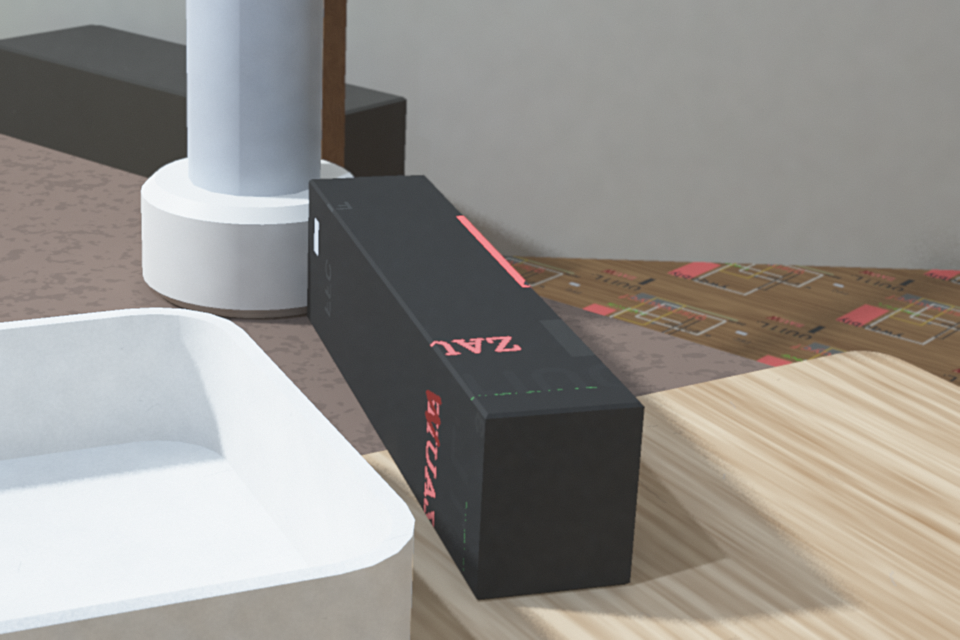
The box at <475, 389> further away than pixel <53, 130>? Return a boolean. False
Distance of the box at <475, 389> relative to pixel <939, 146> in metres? Approximately 2.79 m
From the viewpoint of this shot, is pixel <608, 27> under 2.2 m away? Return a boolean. False
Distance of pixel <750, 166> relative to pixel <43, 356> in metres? Approximately 2.69 m
